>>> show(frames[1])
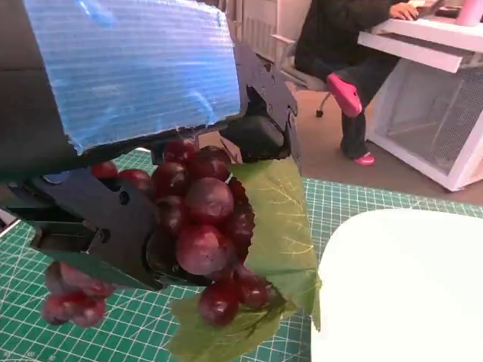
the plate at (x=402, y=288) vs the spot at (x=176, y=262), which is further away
the plate at (x=402, y=288)
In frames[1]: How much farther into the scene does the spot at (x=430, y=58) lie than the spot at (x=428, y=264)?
39.2 in
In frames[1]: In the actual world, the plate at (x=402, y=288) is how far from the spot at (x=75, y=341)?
10.2 in
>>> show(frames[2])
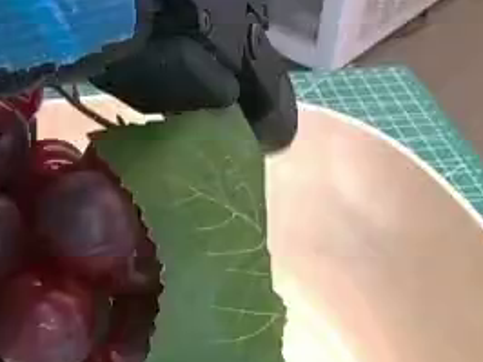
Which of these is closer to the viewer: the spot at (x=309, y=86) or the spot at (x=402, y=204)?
the spot at (x=402, y=204)
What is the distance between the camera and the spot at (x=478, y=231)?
9.7 in
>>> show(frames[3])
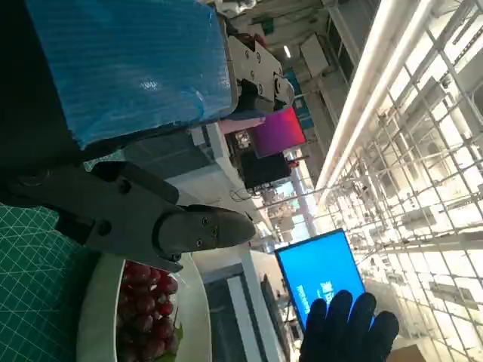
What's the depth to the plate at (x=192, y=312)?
17.4 in
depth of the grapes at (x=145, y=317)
11.5 in
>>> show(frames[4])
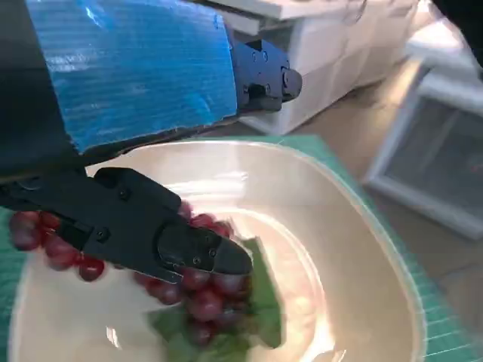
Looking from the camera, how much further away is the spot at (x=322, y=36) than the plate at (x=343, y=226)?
50.7 in
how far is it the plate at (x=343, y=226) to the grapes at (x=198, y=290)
5.7 in
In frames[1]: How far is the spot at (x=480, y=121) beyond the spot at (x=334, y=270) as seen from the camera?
46.3 in
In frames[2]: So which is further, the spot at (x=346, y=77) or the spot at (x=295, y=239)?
the spot at (x=346, y=77)
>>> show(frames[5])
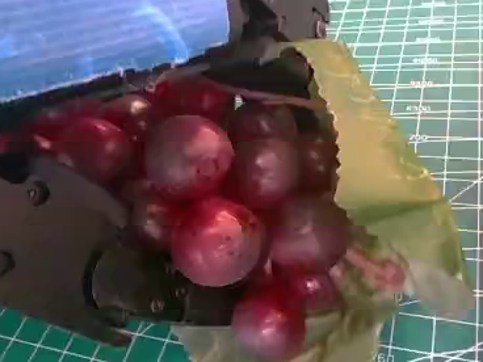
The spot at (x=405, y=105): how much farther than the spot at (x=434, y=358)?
2.7 in
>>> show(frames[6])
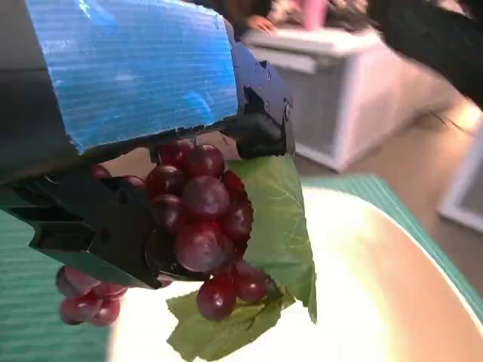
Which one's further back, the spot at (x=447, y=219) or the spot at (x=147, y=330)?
the spot at (x=447, y=219)
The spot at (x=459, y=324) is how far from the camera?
7.9 in
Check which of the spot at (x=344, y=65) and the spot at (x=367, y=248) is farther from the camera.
the spot at (x=344, y=65)
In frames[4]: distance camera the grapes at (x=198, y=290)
6.7 in
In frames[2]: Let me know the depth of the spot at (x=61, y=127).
10.2 in
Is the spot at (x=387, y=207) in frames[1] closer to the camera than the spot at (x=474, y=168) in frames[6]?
yep
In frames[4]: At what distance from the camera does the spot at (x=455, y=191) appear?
49.4 in
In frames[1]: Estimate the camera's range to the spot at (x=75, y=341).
8.3 in
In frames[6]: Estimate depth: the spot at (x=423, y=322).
8.7 in
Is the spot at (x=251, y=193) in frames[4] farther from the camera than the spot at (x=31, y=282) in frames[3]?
yep
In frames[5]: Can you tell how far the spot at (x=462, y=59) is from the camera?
8.1 in
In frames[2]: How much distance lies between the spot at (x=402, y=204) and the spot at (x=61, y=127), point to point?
5.1 in
